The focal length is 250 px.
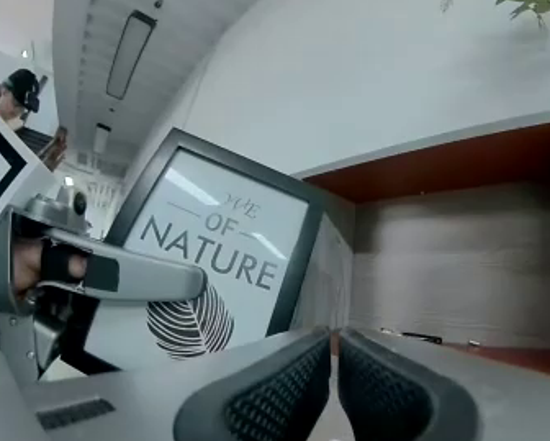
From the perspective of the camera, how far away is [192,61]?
2.396 m

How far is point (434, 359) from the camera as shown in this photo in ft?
0.205

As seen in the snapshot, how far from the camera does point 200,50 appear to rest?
7.293 ft

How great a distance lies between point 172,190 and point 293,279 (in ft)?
0.397

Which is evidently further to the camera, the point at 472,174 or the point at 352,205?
the point at 352,205

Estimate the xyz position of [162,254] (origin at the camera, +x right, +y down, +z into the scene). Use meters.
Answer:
(-0.084, 0.026, 0.185)

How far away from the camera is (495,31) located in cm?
25.5

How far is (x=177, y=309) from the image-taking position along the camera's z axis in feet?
0.569

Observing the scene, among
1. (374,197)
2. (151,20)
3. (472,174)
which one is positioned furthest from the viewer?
(151,20)

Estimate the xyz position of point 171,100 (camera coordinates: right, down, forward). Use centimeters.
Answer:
(-131.6, -141.7, 282.2)

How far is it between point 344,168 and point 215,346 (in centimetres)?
23.5

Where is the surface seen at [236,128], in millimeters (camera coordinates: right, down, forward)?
(-161, -360, 959)

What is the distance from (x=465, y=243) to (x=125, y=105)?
427.2 cm

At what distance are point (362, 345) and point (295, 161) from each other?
1.819 ft

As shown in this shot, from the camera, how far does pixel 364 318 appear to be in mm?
365

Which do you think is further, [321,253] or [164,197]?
[321,253]

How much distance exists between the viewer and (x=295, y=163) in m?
0.603

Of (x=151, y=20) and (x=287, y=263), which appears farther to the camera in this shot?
(x=151, y=20)

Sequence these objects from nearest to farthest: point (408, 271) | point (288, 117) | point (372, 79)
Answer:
point (408, 271) < point (372, 79) < point (288, 117)

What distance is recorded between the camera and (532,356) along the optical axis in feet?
0.516

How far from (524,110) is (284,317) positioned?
415 millimetres

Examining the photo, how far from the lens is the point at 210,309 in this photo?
0.588 feet

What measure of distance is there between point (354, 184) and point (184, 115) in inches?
75.83
